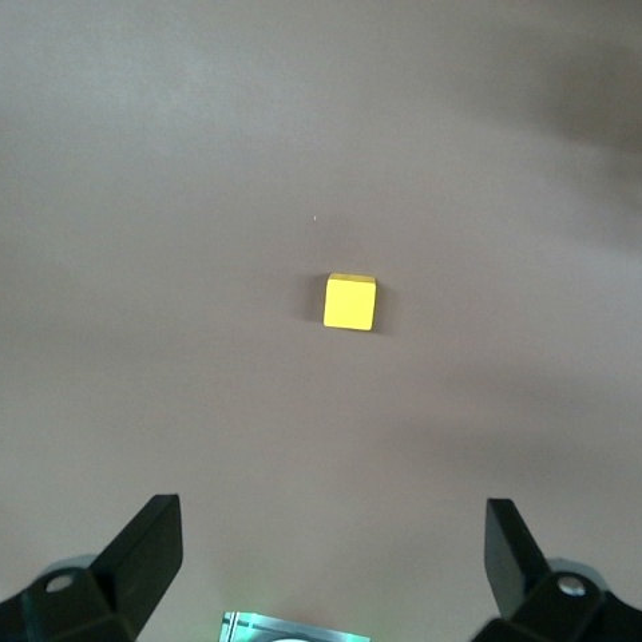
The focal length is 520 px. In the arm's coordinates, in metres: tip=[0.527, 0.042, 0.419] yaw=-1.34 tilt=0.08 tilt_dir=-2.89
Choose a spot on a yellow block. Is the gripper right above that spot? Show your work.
Yellow block: at (349, 300)
Where the gripper would land: (357, 311)
Gap right in the picture: about -0.008 m
Gap up in the picture: about 0.011 m
Picture right, in the arm's axes = (cos(yaw), sin(yaw)) = (cos(-1.34), sin(-1.34)) = (0.229, -0.973)
Picture up, in the arm's axes = (-sin(yaw), cos(yaw)) = (0.973, 0.229)
Move = gap right * picture right + gap up * picture up = -0.008 * (0.229, -0.973) + 0.011 * (0.973, 0.229) = (0.009, 0.010) m
Goal = tip + move = (0.527, 0.042) + (0.009, 0.010) = (0.536, 0.052) m
Distance to move = sqrt(0.009^2 + 0.010^2) = 0.013 m
Lined up (within 0.02 m)? 0.013 < 0.02, so yes
